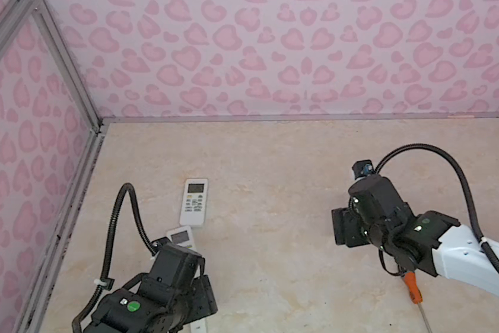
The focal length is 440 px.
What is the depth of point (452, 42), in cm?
109.4
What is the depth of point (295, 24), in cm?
104.8
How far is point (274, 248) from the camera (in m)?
0.985
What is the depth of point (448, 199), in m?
1.073
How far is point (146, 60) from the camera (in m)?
1.115
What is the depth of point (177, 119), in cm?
125.3
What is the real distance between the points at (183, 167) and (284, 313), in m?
0.452
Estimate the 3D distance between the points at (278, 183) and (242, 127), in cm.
21.2
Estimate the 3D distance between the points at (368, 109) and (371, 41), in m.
0.229
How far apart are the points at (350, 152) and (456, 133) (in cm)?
29.9
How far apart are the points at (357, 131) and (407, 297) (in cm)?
46.3
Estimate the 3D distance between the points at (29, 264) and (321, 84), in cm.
81.1
